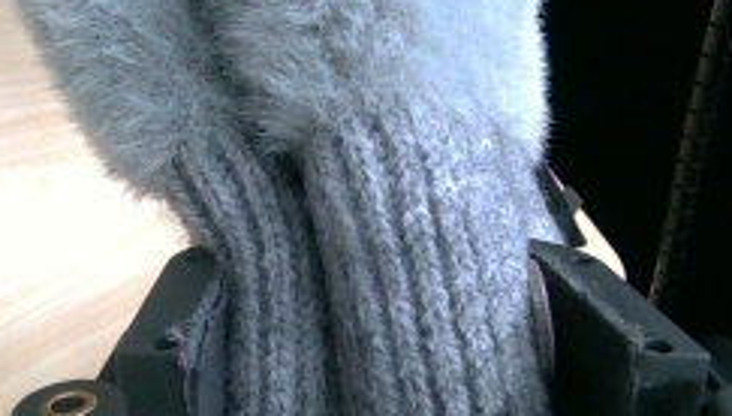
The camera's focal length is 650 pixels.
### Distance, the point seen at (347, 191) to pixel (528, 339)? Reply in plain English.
As the crow flies, the point seen at (347, 191) to pixel (528, 339) is 3.0 cm.

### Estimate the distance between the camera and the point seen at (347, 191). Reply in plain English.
The camera sees the point seen at (347, 191) at a depth of 8.2 cm.

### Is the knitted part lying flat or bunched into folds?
Bunched into folds

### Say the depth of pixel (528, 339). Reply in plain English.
The image puts pixel (528, 339) at a depth of 8.4 cm.

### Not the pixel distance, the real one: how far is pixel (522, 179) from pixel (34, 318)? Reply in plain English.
Measured point to point, pixel (522, 179) and pixel (34, 318) are 21.8 cm apart.

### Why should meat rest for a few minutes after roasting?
Resting helps the meat keep more of its juices when it is cut.

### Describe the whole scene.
A close-up view shows a grey fabric item, fluffy at the top and ribbed knit lower down, between two dark gripper jaws. A pale wood-look surface is on the left, and the background on the right is mostly black.

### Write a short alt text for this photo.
A soft grey item with fluffy and ribbed knit parts sits between the black jaws of a gripper.

